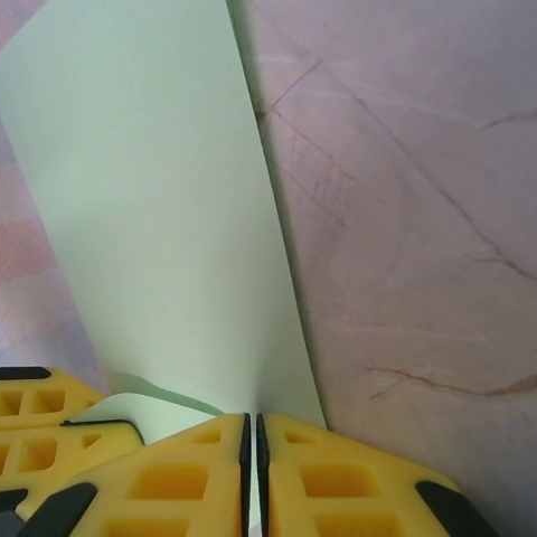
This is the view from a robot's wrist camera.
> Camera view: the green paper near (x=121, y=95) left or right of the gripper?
left
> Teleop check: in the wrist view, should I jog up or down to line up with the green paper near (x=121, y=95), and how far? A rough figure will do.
up 6 cm
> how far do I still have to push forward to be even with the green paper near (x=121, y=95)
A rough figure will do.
4 cm
